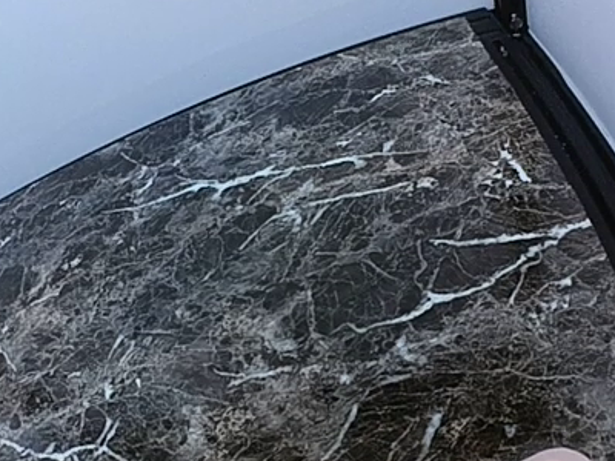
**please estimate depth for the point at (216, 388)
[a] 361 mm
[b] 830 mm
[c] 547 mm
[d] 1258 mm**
[a]

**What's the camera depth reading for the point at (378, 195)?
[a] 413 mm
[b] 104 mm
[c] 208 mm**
[a]

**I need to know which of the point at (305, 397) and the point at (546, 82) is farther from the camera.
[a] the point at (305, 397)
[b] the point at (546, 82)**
[b]

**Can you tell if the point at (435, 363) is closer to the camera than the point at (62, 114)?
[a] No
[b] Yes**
[b]

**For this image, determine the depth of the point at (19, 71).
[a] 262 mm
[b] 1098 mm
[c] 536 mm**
[c]

